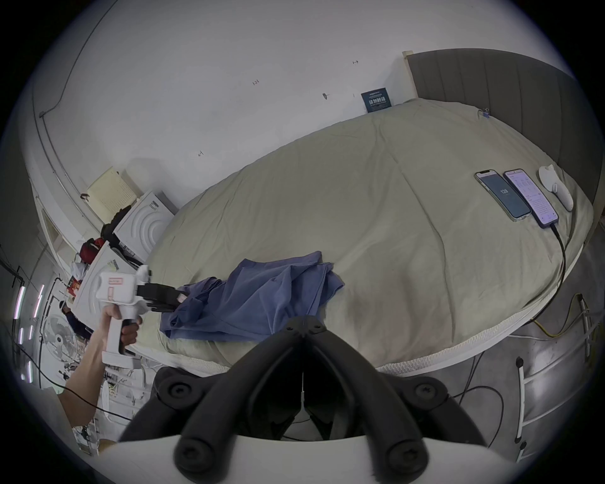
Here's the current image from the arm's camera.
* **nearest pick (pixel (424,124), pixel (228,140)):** pixel (424,124)
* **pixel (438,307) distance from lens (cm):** 17.4
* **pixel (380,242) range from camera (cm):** 27.7
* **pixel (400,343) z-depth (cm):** 17.2
